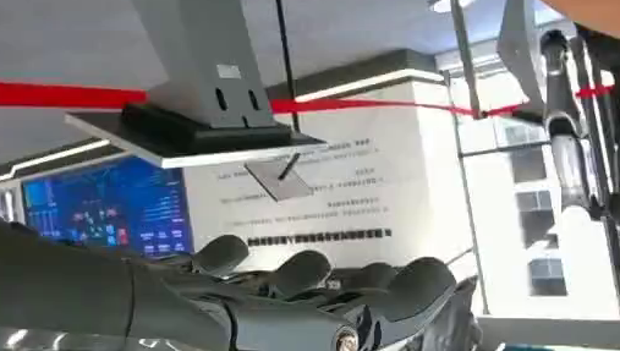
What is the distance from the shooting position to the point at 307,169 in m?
5.489

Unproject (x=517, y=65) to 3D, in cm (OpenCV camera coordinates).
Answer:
(129.3, -69.1, 332.1)

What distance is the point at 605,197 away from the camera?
1.662 meters

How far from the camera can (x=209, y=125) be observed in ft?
3.353

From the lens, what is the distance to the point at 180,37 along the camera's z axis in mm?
1023

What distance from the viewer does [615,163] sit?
5.293 ft

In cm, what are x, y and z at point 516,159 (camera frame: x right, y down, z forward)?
(215.6, -17.3, 562.3)

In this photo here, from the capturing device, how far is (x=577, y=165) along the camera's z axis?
166.4cm

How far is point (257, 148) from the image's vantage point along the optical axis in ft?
3.642

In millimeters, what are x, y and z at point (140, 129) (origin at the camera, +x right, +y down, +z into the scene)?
(-342, -94, 1045)

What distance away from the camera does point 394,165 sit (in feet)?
17.156

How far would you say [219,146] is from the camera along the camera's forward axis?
1028 mm
